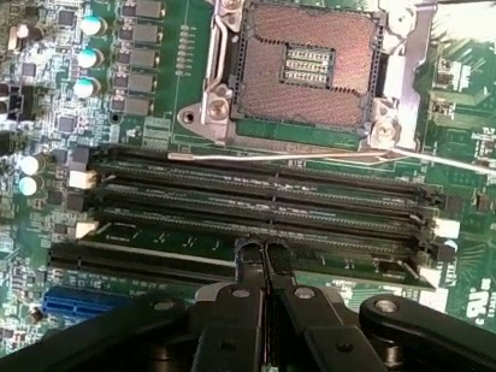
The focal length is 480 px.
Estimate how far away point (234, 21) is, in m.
0.200
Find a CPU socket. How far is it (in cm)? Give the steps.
Position in the image: (307, 65)
Edges: (237, 57), (377, 74)
Apparent size = sqrt((377 - 237)^2 + (74 - 57)^2) = 141 px
True size ≈ 5.8 cm
Depth = focal length * true size / apparent size = 480 * 5.8 / 141 = 19.7 cm
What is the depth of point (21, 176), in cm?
21.1
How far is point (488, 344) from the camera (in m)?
0.086
